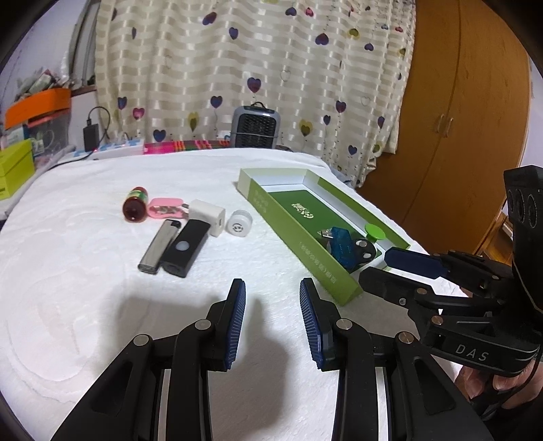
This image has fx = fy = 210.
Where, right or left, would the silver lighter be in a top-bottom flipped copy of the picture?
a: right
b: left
b
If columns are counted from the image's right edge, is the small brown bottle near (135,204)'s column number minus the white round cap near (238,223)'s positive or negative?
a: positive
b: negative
a
